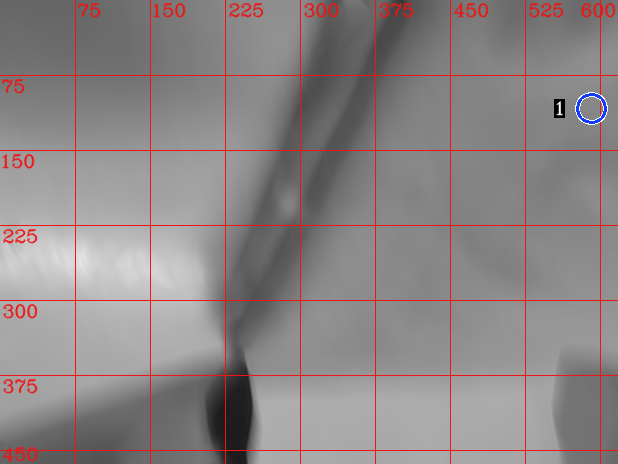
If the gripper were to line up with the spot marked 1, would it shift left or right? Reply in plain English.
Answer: The spot marked 1? right.
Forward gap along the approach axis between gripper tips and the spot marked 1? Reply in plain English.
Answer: About 9.1 cm, forward only.
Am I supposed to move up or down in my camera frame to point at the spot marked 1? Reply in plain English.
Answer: Needs to go up.
